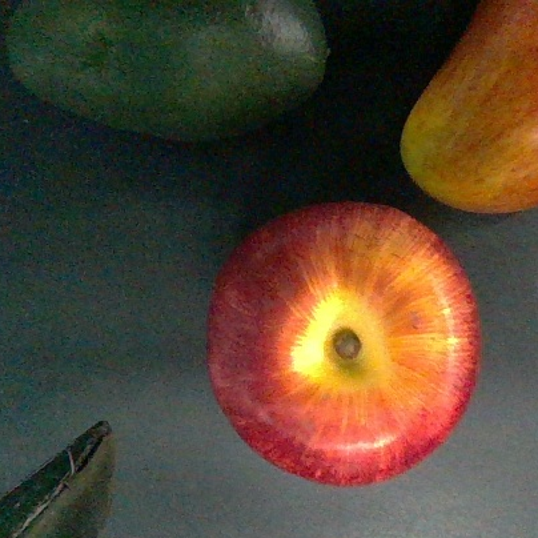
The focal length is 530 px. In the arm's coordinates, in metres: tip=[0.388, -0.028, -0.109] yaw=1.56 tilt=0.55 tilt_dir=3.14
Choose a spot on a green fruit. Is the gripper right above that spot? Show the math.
Green fruit: at (177, 69)
Where the gripper would land: (320, 420)
Error right in the image ≈ -0.040 m
Error up in the image ≈ 0.094 m
Image right, in the arm's axes = (cos(yaw), sin(yaw)) = (cos(1.56), sin(1.56)) = (0.011, 1.000)
Image up, in the arm's axes = (-sin(yaw), cos(yaw)) = (-1.000, 0.011)
Move = error right × image right + error up × image up = -0.040 × (0.011, 1.000) + 0.094 × (-1.000, 0.011) = (-0.094, -0.039) m
Target = tip + move = (0.388, -0.028) + (-0.094, -0.039) = (0.294, -0.067) m
Length of the move = √((-0.094)² + (-0.039)²) = 0.102 m
Lined up (within 0.02 m)? 0.102 ≥ 0.02, so no
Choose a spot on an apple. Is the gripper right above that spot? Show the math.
Apple: at (344, 345)
Where the gripper would land: (320, 420)
Error right in the image ≈ 0.006 m
Error up in the image ≈ 0.019 m
Image right, in the arm's axes = (cos(yaw), sin(yaw)) = (cos(1.56), sin(1.56)) = (0.011, 1.000)
Image up, in the arm's axes = (-sin(yaw), cos(yaw)) = (-1.000, 0.011)
Move = error right × image right + error up × image up = 0.006 × (0.011, 1.000) + 0.019 × (-1.000, 0.011) = (-0.019, 0.006) m
Target = tip + move = (0.388, -0.028) + (-0.019, 0.006) = (0.369, -0.022) m
Length of the move = √((-0.019)² + 0.006²) = 0.01992 m
Lined up (within 0.02 m)? 0.01992 < 0.02, so yes
